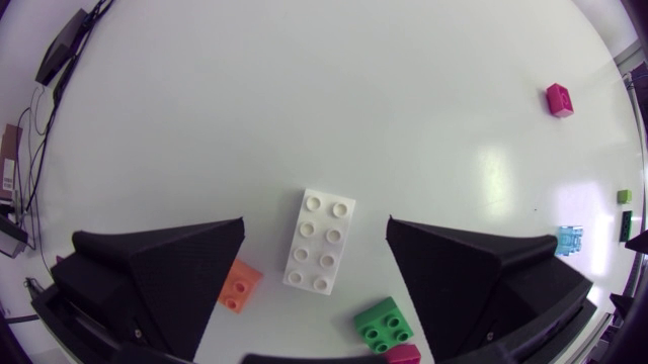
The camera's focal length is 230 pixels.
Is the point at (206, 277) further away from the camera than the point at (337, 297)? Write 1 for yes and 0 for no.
0

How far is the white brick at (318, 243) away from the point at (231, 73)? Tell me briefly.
Just about 153 millimeters.

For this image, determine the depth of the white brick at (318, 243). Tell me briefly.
It's roughly 141 millimeters from the lens.

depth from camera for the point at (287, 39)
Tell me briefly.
178 millimeters from the camera.

